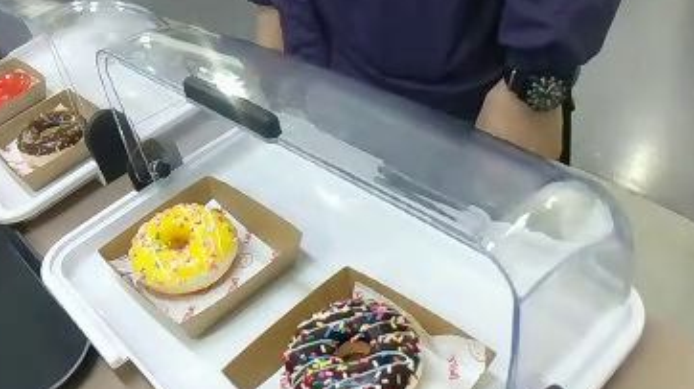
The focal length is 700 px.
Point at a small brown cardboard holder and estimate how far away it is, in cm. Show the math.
Position in the image: (229, 294)
Edge pixels: (141, 299), (263, 205)
Apparent size = √((263 - 141)² + (299 - 205)²) = 154 px
Actual size ≈ 13.0 cm
Distance = focal length · actual size / apparent size = 700 · 13.0 / 154 = 59.1 cm
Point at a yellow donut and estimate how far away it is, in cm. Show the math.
Position in the image: (183, 251)
Edge pixels: (132, 266), (236, 232)
Apparent size = √((236 - 132)² + (266 - 232)²) = 109 px
Actual size ≈ 9.0 cm
Distance = focal length · actual size / apparent size = 700 · 9.0 / 109 = 57.8 cm
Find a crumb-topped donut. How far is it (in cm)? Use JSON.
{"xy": [351, 357], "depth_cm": 45.8}
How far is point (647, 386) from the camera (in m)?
0.40
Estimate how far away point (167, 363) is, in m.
0.55
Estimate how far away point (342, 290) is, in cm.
51.9
